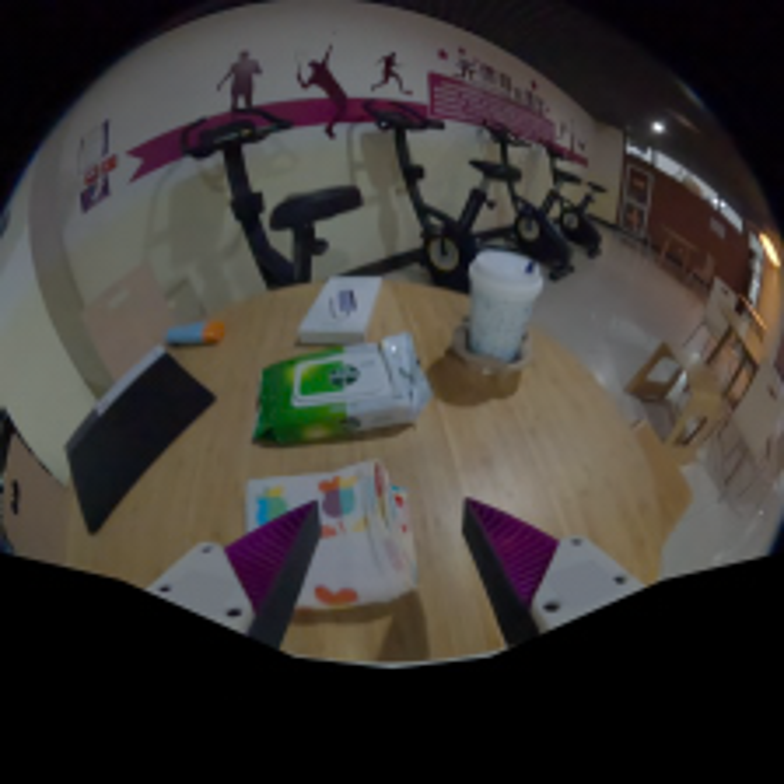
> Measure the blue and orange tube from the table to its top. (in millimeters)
~22 millimetres.
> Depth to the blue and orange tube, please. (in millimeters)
~477 millimetres.
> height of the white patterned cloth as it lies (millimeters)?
~59 millimetres.
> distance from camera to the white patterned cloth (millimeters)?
~205 millimetres.
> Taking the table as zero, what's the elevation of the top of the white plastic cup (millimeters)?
~154 millimetres.
